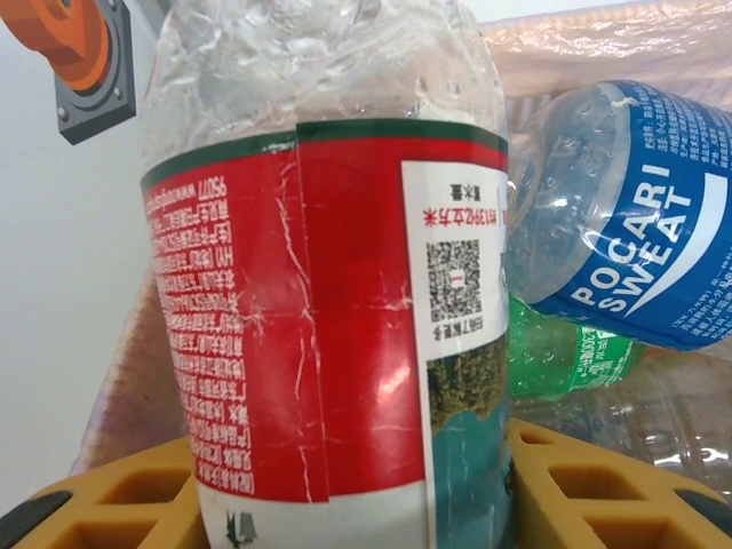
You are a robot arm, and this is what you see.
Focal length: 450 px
Input: Point to a red-labelled bottle, then give the depth in cm.
Output: x=320, y=286, 5.3 cm
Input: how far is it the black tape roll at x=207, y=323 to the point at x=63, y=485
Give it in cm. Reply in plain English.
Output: No black tape roll in view, so I can't say.
Input: Locate a blue bottle and estimate the distance from the camera (cm).
Output: x=641, y=217, 9.5 cm
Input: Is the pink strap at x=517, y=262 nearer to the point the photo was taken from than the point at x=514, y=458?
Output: This photo doesn't show any pink strap.
Input: What's the distance to the point at x=645, y=31 from the camera position? Give it in cm. Reply in plain English.
Output: The camera sees the point at x=645, y=31 at a depth of 11.5 cm.
Input: Compute the norm of the vector from the point at x=105, y=141 to the point at x=635, y=138. Give it in cm. Reply in plain English.
Output: The Euclidean distance from the point at x=105, y=141 to the point at x=635, y=138 measures 29.9 cm.
